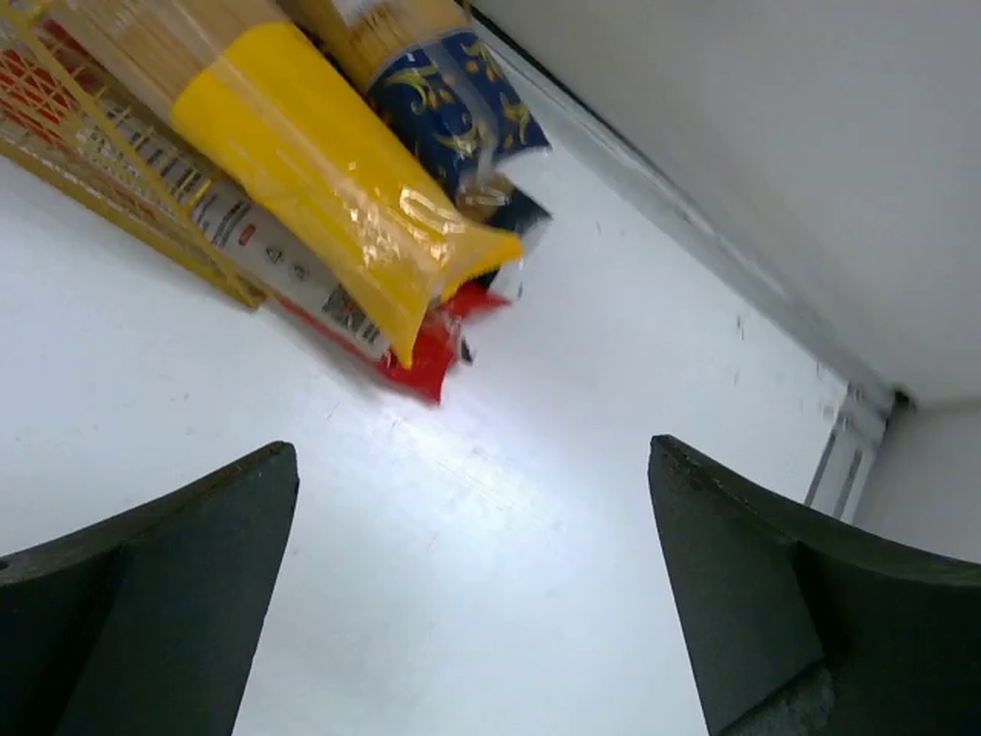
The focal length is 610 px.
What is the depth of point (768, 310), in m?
0.469
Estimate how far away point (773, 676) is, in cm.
8.4
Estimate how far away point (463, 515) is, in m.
0.357
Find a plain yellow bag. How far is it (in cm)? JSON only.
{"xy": [223, 68], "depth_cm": 25.1}
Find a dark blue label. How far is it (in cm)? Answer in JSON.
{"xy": [414, 95], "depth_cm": 28.2}
